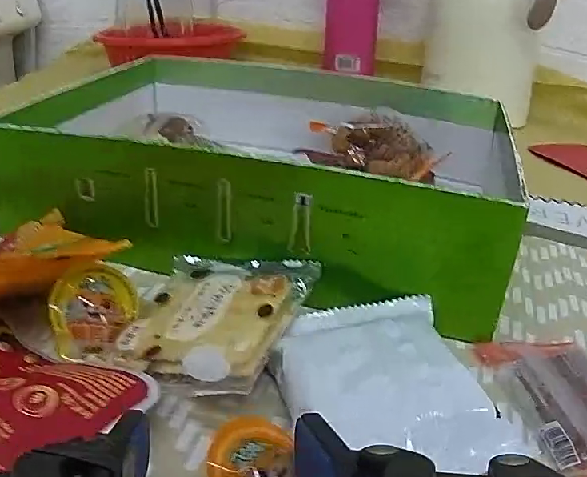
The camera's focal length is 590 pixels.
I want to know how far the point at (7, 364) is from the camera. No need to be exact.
The depth of the point at (7, 364) is 8 inches.
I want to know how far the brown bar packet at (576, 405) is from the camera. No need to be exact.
The depth of the brown bar packet at (576, 405) is 9 inches.
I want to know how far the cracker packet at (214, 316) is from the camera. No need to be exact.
The depth of the cracker packet at (214, 316) is 9 inches.
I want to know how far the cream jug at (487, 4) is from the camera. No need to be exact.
The depth of the cream jug at (487, 4) is 23 inches.
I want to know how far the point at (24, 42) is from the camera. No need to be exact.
The depth of the point at (24, 42) is 33 inches.
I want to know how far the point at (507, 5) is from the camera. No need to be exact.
The depth of the point at (507, 5) is 23 inches.
